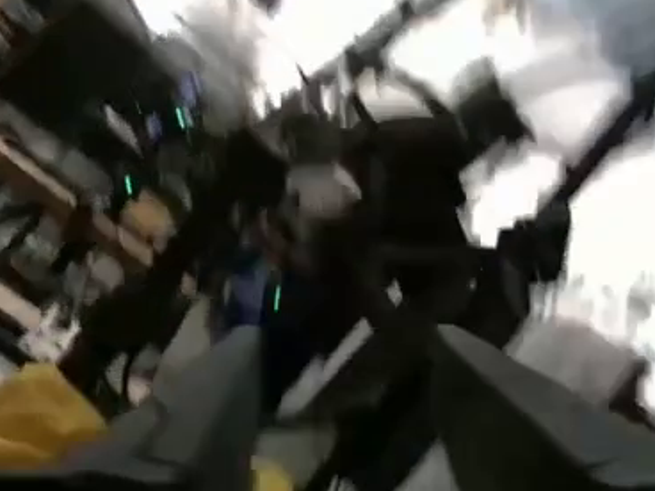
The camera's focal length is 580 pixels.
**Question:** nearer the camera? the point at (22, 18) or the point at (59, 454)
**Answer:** point at (59, 454)

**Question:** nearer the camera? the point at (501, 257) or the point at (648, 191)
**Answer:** point at (501, 257)

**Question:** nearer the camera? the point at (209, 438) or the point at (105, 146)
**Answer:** point at (209, 438)

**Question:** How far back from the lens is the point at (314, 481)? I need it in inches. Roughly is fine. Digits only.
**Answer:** 31

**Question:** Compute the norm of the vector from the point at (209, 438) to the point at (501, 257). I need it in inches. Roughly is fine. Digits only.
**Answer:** 12

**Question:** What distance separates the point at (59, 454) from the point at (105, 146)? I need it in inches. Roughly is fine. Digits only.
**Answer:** 109

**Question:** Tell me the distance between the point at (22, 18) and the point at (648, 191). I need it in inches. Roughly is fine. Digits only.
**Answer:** 147

